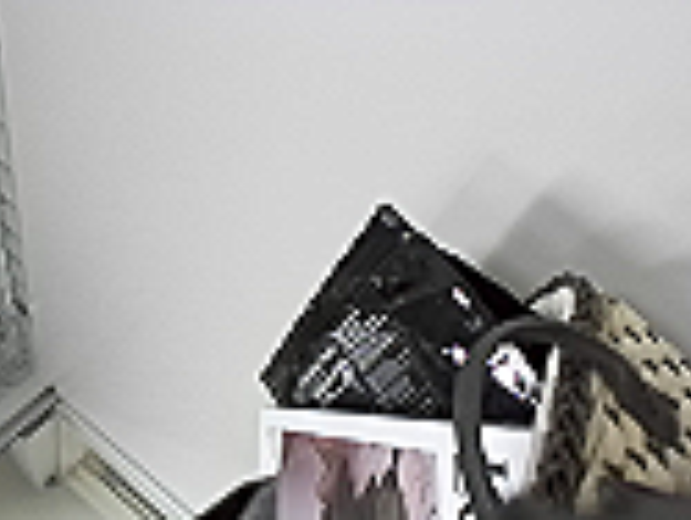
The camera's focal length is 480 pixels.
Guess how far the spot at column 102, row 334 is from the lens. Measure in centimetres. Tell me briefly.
Its depth is about 94.3 cm.
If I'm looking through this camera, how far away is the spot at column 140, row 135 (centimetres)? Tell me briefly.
Looks like 53.2 cm.
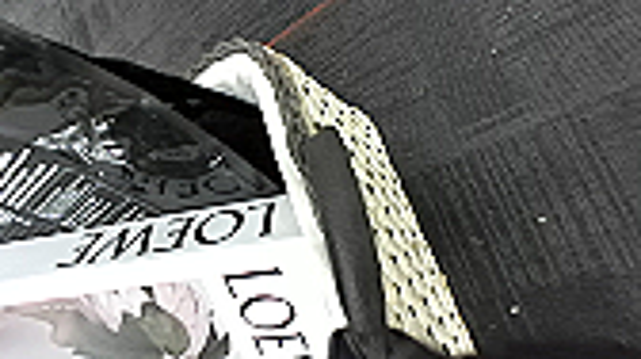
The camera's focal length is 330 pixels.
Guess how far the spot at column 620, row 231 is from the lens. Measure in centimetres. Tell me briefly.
Its depth is about 30.6 cm.
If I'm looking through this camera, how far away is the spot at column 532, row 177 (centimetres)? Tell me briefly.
Looks like 33.7 cm.
